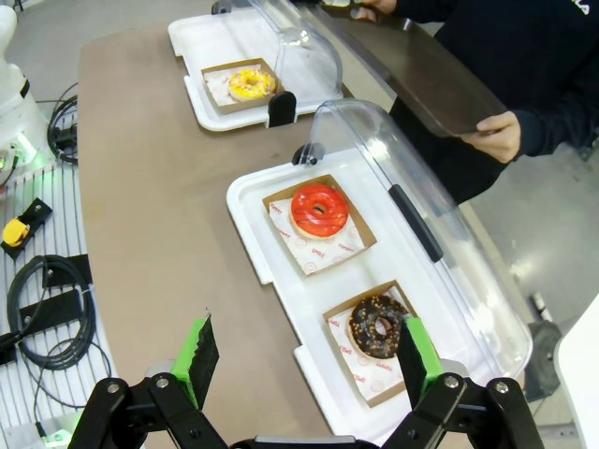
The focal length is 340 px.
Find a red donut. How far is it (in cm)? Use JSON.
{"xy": [319, 208], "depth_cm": 52.3}
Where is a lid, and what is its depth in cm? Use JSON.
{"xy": [348, 125], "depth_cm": 41.0}
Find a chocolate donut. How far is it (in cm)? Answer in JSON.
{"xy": [381, 309], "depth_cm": 45.7}
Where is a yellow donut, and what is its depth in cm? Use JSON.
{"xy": [250, 83], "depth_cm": 64.5}
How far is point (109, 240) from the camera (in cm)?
47.8
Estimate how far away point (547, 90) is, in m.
0.470
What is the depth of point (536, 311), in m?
1.531
